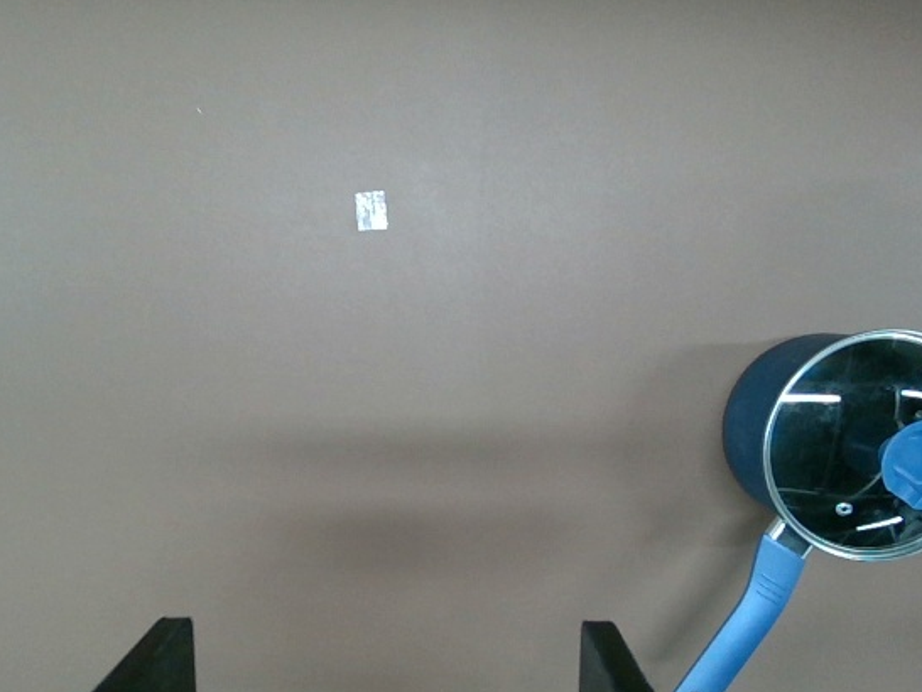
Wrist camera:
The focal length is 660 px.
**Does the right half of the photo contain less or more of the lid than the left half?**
more

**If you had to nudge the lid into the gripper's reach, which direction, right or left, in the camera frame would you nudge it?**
left

